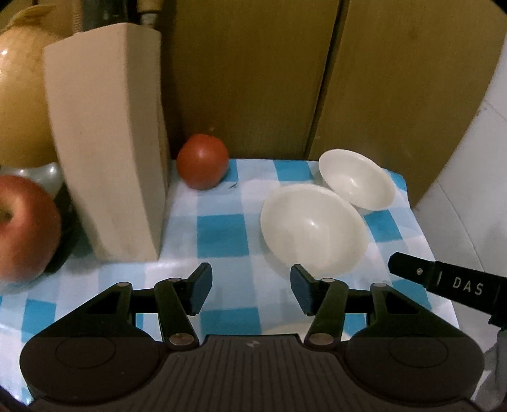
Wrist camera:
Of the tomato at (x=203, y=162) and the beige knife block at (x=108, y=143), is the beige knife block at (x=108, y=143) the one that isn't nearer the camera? no
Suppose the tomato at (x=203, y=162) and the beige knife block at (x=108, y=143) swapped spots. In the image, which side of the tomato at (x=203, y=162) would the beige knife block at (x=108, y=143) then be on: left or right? right
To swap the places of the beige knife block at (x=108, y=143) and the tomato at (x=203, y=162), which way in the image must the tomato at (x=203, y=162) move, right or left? left
